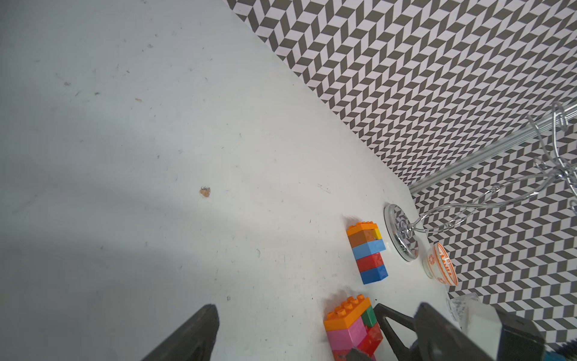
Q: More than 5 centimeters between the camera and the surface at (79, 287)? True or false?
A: True.
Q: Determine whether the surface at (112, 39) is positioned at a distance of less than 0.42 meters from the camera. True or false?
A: True.
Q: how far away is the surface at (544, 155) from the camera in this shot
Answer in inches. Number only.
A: 26.8
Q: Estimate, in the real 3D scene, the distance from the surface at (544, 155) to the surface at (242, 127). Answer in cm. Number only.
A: 97.8
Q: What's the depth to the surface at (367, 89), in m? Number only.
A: 0.544
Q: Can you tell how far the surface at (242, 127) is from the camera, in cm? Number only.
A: 27.7
